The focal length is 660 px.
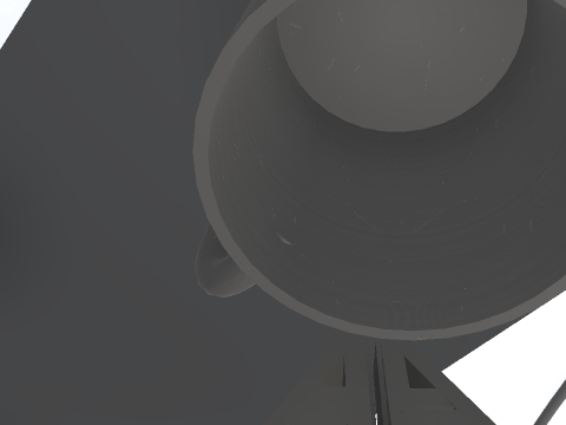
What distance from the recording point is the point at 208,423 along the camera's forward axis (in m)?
0.34

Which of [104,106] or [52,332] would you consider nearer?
[104,106]

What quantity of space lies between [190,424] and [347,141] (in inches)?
7.55

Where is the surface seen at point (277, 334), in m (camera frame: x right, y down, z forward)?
(-0.002, 0.055, 0.301)

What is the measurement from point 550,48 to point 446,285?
0.07 metres

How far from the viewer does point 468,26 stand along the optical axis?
0.693 ft

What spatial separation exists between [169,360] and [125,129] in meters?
0.12

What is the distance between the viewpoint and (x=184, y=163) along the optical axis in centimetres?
25.8

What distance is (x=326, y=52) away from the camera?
22.2 cm

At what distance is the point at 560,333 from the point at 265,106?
177 mm

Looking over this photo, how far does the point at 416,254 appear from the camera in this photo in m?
0.17

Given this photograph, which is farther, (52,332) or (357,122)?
(52,332)

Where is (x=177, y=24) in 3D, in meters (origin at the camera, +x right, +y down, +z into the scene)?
(-0.036, -0.064, 0.228)

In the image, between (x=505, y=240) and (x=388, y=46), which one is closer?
(x=505, y=240)

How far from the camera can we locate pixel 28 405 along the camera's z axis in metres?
0.35

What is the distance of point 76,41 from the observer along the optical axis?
236 mm

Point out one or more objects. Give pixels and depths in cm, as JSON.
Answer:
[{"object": "mug", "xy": [415, 158], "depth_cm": 21.6}]

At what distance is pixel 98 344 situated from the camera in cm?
31.8
